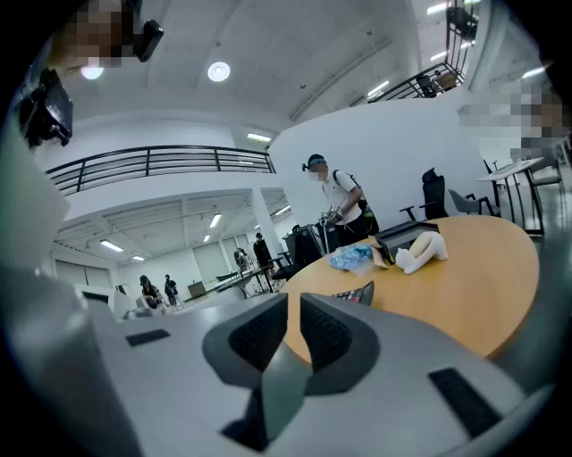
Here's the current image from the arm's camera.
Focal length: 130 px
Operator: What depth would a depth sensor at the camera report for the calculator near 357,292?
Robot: 0.31 m.
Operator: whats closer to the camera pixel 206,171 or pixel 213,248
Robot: Pixel 206,171.
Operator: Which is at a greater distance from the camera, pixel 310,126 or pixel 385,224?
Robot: Pixel 310,126.
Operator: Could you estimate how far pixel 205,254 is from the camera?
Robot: 4.82 m.
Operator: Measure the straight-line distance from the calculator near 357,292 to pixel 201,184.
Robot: 2.78 m.
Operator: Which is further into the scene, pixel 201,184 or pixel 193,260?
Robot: Pixel 193,260.
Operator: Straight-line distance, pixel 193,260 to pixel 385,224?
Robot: 6.22 m.
